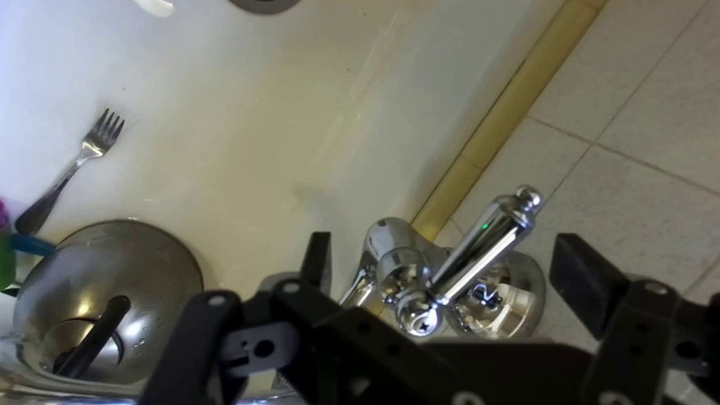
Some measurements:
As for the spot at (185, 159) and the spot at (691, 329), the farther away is the spot at (185, 159).
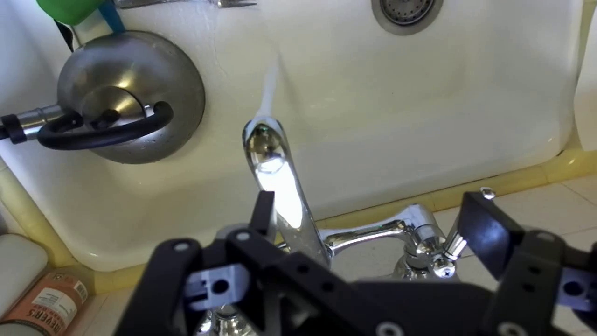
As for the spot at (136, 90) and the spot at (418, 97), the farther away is the spot at (418, 97).
